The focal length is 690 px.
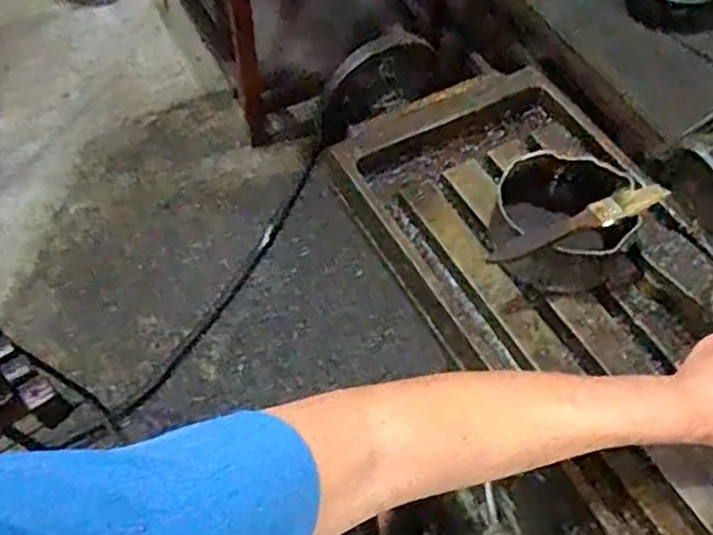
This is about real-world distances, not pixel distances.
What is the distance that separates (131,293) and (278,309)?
33.8 centimetres

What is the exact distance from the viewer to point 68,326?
149.2cm

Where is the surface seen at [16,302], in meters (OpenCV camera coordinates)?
(-0.737, 0.075, 1.486)

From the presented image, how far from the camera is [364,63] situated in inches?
29.15

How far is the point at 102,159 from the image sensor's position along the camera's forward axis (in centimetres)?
177.4

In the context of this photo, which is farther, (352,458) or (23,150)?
(23,150)

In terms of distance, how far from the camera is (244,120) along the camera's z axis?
6.092 feet

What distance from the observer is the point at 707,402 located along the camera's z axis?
1.344ft

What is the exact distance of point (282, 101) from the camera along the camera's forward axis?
70.38 inches

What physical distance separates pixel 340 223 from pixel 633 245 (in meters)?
1.06

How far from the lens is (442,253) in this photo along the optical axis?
587mm

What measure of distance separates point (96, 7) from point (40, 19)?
204mm

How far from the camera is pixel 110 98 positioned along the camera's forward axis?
186.1cm

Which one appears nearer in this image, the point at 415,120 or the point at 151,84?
the point at 415,120

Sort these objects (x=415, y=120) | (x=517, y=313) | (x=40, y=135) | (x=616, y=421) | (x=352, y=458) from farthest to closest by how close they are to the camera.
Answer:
1. (x=40, y=135)
2. (x=415, y=120)
3. (x=517, y=313)
4. (x=616, y=421)
5. (x=352, y=458)

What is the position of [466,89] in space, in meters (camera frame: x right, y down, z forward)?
(0.110, -0.178, 0.685)

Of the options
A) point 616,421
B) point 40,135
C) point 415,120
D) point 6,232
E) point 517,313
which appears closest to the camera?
point 616,421

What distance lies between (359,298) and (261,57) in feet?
2.71

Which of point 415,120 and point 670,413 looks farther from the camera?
point 415,120

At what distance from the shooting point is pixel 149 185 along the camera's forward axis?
5.782 ft

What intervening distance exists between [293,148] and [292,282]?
43.1cm

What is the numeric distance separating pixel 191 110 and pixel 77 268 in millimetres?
586

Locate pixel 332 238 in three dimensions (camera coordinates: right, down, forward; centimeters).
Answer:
(-5.6, -6.9, 159.8)
